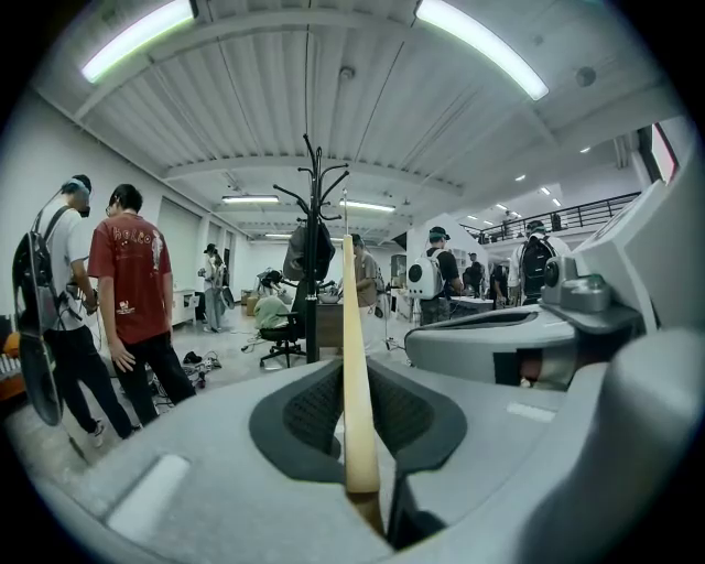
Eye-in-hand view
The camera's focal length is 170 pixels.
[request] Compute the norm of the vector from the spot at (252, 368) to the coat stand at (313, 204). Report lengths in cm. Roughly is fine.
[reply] 200 cm or so.
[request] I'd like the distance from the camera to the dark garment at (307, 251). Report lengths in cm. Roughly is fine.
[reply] The depth is 75 cm.
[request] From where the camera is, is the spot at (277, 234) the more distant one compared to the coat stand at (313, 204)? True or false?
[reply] true
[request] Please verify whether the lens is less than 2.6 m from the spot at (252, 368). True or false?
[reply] true
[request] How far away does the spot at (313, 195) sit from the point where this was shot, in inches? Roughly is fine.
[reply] Around 29 in.
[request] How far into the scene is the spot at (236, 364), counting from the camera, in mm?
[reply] I'd say 1721 mm.
